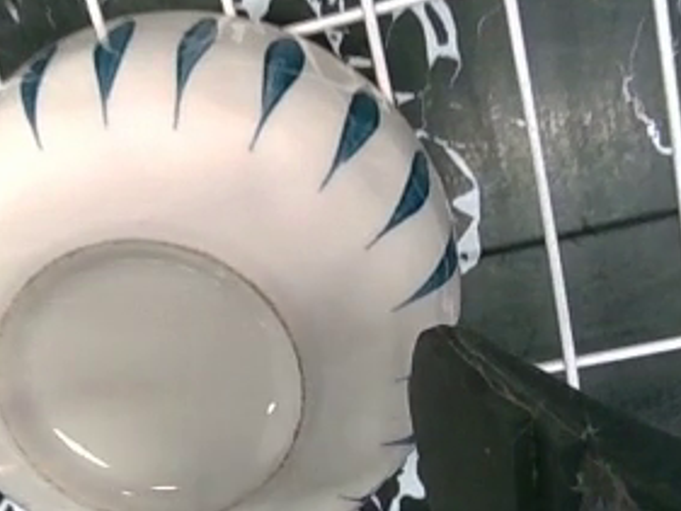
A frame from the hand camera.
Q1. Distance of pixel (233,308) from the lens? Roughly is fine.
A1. Roughly 149 mm.

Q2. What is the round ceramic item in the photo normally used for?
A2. It is normally used for holding or serving food.

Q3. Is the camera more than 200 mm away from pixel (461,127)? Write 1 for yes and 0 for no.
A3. 1

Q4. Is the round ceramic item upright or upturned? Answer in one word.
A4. Upturned

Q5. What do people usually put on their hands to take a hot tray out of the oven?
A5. Oven gloves

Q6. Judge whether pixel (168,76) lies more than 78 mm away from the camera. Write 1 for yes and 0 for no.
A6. 1

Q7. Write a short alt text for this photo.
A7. A pale ceramic dish with blue teardrop marks sits by white wires on a dark surface, with a dark gripper finger at its edge.

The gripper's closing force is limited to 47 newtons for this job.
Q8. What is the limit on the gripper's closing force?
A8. The closing force is limited to 47 newtons.

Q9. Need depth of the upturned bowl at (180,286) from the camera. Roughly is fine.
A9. Roughly 147 mm.

